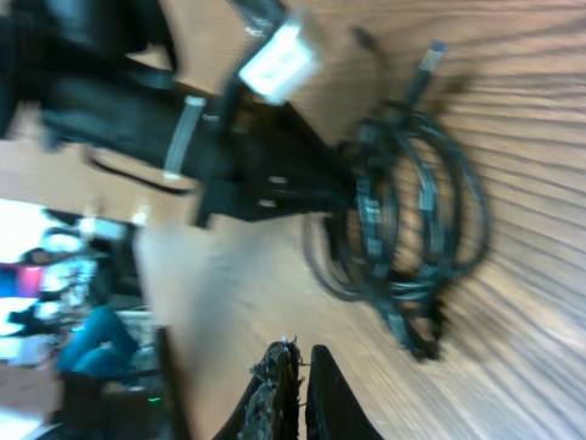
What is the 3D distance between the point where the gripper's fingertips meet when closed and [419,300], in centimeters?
13.5

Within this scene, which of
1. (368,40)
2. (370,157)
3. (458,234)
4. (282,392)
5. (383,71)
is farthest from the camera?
(368,40)

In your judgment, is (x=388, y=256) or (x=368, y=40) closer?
(x=388, y=256)

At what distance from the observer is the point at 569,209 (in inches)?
6.42

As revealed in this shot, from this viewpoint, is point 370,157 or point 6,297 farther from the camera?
point 6,297

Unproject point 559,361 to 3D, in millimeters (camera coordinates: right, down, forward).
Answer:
(109, 57, 156)

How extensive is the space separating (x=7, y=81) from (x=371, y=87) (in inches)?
8.80

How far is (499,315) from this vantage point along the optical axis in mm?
180

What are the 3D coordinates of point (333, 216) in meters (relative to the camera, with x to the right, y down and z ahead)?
(0.031, -0.002, 0.293)

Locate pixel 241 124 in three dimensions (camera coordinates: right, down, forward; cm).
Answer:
(-2.9, -5.4, 22.6)

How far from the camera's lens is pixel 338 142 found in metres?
0.318

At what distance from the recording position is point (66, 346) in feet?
6.363

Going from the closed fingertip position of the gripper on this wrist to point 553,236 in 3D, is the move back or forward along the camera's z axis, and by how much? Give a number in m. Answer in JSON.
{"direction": "forward", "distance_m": 0.072}

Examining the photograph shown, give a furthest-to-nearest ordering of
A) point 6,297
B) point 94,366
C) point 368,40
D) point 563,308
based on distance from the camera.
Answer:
1. point 6,297
2. point 94,366
3. point 368,40
4. point 563,308

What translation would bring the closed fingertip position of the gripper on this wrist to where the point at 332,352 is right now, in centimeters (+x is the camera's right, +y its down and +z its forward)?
(2.5, 5.9, 18.4)

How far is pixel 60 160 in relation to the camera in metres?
0.849

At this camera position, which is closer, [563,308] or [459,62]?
[563,308]

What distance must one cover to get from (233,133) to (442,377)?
171 millimetres

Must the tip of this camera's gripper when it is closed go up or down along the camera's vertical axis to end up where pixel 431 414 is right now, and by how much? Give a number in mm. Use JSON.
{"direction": "down", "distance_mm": 67}

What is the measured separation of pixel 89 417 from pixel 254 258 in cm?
26.3

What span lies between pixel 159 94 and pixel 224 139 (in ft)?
0.154

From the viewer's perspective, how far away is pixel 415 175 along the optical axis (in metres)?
0.241

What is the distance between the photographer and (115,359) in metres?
1.829

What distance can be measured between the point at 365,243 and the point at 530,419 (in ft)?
0.424

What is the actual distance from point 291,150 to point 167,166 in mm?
74

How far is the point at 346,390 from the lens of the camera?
0.227ft

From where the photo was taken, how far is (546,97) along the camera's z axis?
18.0 cm
